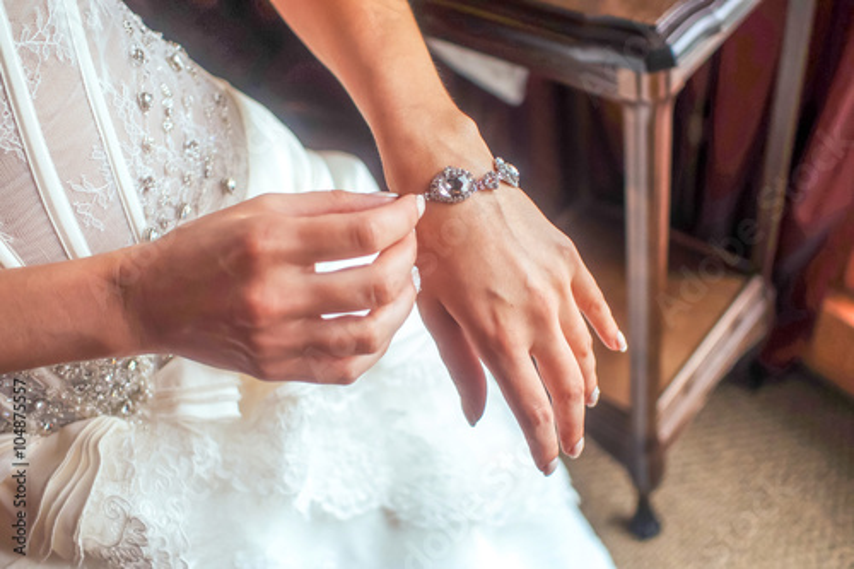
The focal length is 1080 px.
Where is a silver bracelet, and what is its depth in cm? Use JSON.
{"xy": [468, 183], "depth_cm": 56.0}
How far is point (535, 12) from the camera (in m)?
0.665
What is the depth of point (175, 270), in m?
0.480
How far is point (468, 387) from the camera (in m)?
0.562
